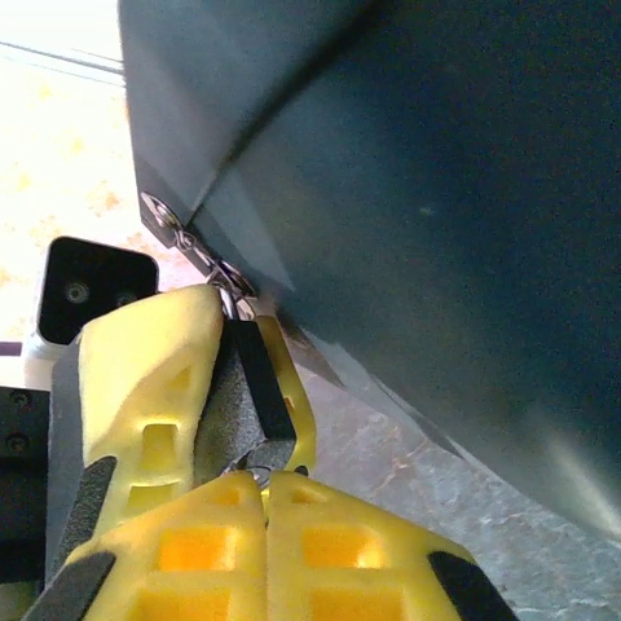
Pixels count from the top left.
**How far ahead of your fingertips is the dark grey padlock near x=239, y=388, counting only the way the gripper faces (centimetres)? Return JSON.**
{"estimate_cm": 0.8}

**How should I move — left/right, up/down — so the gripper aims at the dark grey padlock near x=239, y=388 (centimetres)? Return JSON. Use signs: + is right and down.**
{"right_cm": -0.6, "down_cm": -1.8}

